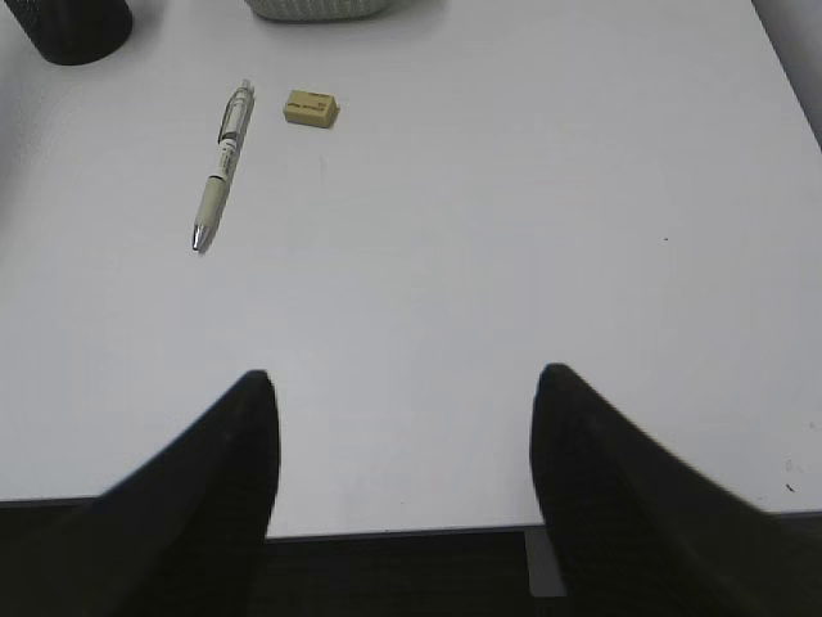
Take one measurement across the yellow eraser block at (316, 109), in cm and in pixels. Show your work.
True size ≈ 3.6 cm
Opposite edges: (285, 104), (337, 113)
Size in pixels = sqrt((337 - 285)^2 + (113 - 104)^2) = 53 px
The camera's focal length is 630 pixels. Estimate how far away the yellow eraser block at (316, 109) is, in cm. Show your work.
Depth = focal length * true size / size in pixels = 630 * 3.6 / 53 = 42.8 cm
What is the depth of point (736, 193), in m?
0.382
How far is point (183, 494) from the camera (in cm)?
7.8
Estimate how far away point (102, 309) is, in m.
0.374
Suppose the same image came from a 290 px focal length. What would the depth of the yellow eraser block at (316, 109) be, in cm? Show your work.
Depth = focal length * true size / size in pixels = 290 * 3.6 / 53 = 19.7 cm
